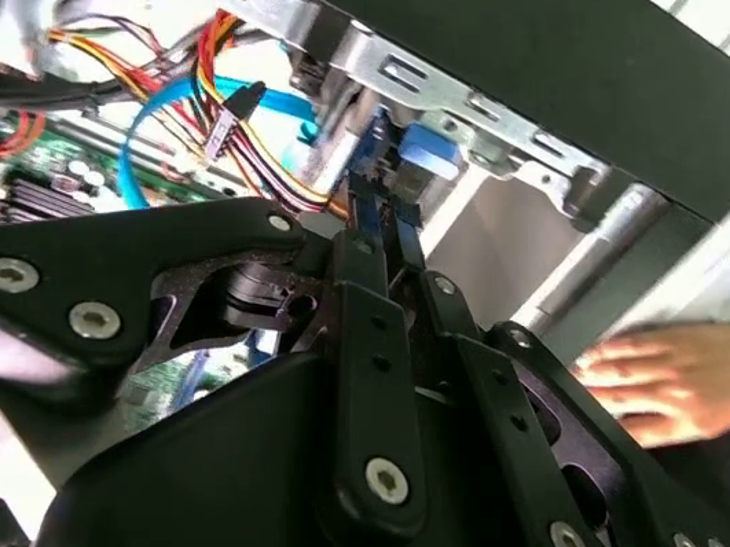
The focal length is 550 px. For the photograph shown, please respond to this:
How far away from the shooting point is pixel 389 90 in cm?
13.6

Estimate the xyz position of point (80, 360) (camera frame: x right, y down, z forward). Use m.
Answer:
(-0.034, 0.010, 0.064)

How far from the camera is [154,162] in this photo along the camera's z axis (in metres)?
0.308

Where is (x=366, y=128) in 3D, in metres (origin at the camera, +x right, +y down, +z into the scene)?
(0.000, -0.045, 0.166)

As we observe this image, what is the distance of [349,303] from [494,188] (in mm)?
203

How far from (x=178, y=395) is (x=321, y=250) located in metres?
0.336

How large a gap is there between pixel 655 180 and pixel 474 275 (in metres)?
0.120

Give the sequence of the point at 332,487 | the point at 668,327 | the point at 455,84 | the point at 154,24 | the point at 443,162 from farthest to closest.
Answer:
the point at 668,327 → the point at 154,24 → the point at 443,162 → the point at 455,84 → the point at 332,487

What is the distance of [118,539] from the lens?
0.052m

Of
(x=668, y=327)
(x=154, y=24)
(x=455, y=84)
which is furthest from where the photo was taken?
(x=668, y=327)

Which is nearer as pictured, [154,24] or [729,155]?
[729,155]

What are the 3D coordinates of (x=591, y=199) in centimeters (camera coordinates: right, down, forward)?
(6.6, -2.1, 15.9)

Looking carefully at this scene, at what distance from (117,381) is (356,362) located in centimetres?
3.2

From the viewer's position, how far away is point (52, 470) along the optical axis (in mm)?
61

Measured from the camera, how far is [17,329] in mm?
62

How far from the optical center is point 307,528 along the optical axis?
63 millimetres

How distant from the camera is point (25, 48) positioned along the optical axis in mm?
221

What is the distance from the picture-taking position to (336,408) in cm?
7.2

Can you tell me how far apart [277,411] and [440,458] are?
2.5 cm

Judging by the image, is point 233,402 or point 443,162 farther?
point 443,162

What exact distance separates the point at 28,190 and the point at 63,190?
0.80 inches

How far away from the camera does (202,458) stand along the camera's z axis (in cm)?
6.4

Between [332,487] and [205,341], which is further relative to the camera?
[205,341]
